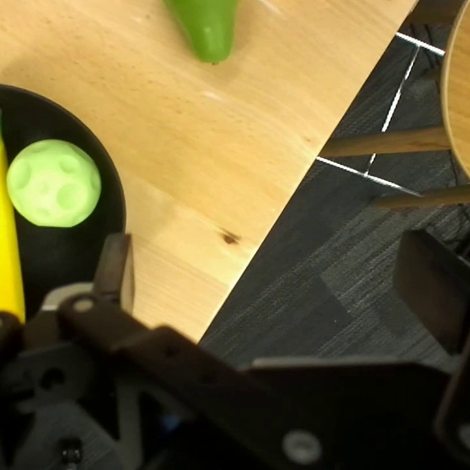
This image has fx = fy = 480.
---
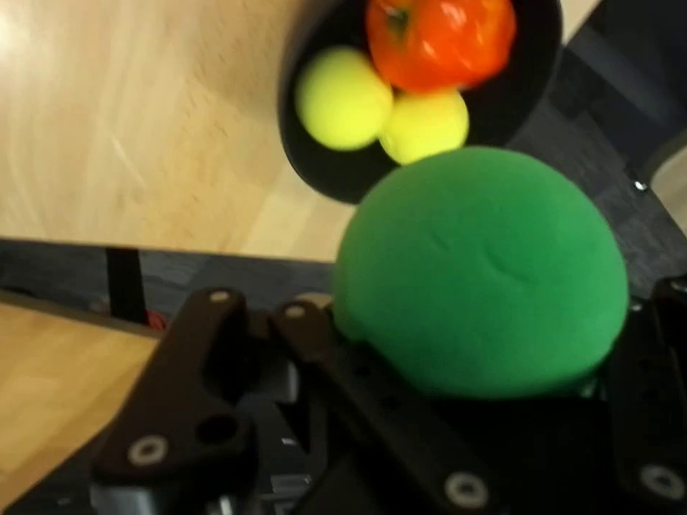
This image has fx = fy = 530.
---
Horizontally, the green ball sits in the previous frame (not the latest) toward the left.
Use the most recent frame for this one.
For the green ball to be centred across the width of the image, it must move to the left.
